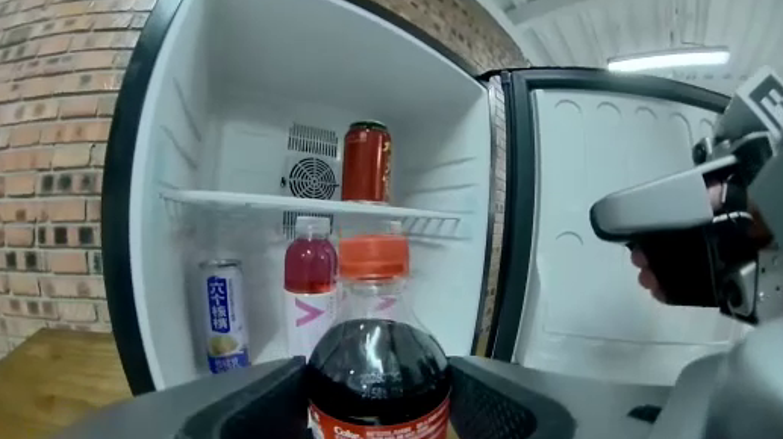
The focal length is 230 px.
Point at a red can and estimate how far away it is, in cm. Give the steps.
Position in the image: (368, 161)
Edge pixels: (342, 160), (391, 162)
Size in pixels = √((391 − 342)² + (162 − 160)²) = 49 px
Real size ≈ 6.3 cm
Distance = focal length × real size / size in pixels = 230 × 6.3 / 49 = 29.6 cm
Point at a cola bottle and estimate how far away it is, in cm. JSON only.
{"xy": [377, 429], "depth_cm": 8.1}
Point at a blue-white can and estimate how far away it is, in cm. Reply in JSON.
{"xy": [226, 312], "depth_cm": 21.3}
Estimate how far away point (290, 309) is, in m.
0.247
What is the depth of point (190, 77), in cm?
15.0
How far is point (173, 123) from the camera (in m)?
0.138
